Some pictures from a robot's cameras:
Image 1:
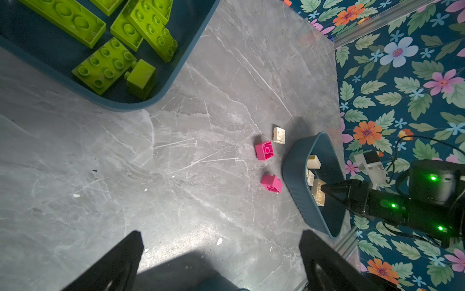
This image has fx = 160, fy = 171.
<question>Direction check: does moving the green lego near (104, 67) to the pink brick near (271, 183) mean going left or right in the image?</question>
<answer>Right.</answer>
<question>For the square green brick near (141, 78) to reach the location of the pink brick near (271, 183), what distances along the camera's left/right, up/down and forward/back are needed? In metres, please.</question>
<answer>Right 0.194 m, down 0.145 m, forward 0.143 m.</answer>
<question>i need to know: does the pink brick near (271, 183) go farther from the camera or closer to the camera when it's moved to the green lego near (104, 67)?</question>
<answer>Closer.</answer>
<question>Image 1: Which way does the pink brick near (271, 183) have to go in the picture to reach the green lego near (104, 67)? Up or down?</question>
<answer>Up.</answer>
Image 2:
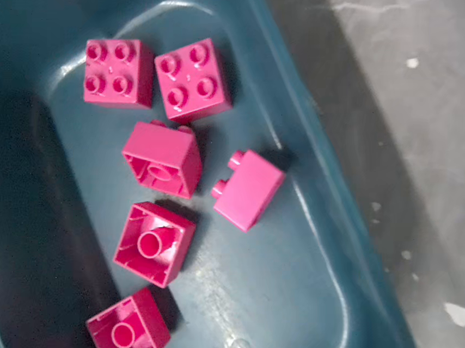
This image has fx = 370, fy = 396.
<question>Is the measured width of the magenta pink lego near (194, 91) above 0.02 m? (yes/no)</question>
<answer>Yes.</answer>
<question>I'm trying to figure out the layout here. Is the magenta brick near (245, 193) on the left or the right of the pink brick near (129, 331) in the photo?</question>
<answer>Right.</answer>
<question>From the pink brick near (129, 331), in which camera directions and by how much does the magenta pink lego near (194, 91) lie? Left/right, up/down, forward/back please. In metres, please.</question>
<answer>Right 0.039 m, up 0.122 m, back 0.019 m.</answer>
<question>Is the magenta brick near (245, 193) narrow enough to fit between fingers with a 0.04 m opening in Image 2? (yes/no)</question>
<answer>Yes.</answer>
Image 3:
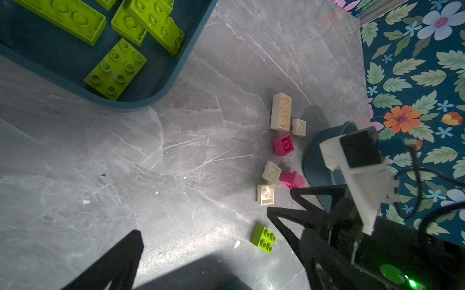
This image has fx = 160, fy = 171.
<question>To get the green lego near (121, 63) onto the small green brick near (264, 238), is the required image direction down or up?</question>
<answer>Down.</answer>
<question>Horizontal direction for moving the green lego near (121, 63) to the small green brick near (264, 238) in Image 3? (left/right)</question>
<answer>Right.</answer>
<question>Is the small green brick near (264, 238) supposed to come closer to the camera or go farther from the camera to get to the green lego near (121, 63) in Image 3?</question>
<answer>Closer.</answer>
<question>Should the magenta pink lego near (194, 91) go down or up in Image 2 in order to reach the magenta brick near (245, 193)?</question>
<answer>Down.</answer>
